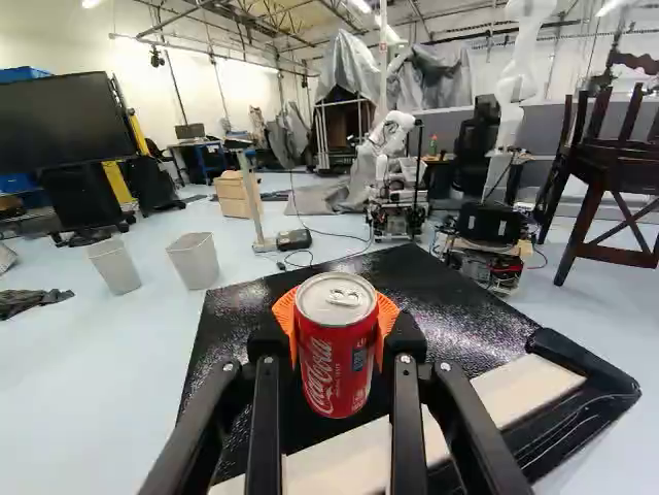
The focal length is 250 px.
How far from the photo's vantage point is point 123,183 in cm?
393.2

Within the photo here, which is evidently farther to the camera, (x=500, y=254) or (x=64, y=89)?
(x=64, y=89)

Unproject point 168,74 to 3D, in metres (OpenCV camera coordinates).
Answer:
(-3.782, -4.059, 5.342)

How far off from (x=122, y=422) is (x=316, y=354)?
1421 mm

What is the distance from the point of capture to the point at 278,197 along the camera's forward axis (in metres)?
4.47

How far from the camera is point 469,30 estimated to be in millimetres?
6061

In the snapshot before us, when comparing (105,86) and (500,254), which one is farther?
(105,86)

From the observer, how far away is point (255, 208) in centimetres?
235.8

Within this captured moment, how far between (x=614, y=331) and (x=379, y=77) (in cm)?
507.8

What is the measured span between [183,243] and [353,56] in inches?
176.94

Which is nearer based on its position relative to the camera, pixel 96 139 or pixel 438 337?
pixel 438 337

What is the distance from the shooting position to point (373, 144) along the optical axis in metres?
2.17

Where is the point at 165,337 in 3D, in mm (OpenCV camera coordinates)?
(-1056, 482, 1486)

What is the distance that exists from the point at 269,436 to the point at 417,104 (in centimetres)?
396.8

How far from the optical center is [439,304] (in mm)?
393

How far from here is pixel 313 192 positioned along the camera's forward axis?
397.4cm

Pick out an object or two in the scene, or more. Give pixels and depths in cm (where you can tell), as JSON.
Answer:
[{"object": "can", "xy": [338, 345], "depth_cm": 15.6}, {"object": "screen", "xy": [56, 116]}]

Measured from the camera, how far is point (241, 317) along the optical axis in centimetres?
40.3
